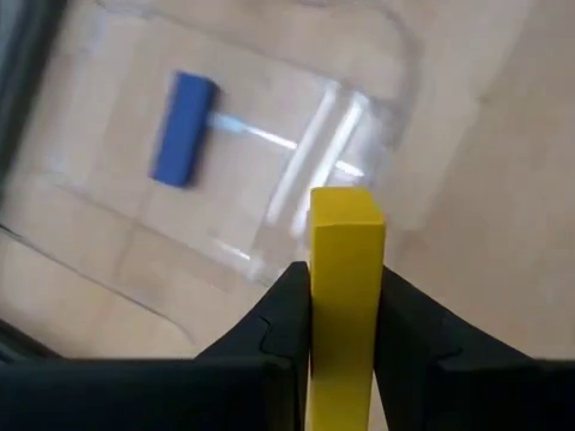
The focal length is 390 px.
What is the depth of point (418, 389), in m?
0.07
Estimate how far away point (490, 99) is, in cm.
23.4
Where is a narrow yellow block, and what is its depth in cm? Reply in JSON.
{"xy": [346, 214], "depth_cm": 8.0}
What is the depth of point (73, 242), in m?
0.30
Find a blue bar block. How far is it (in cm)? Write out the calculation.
Position in the image: (192, 101)
Endpoints: (171, 185), (198, 76)
Size in pixels = sqrt((198 - 171)^2 + (185 - 76)^2) = 112 px
Physical size: about 7.3 cm
Distance from the camera = focal length * physical size / size in pixels = 390 * 7.3 / 112 = 25.4 cm
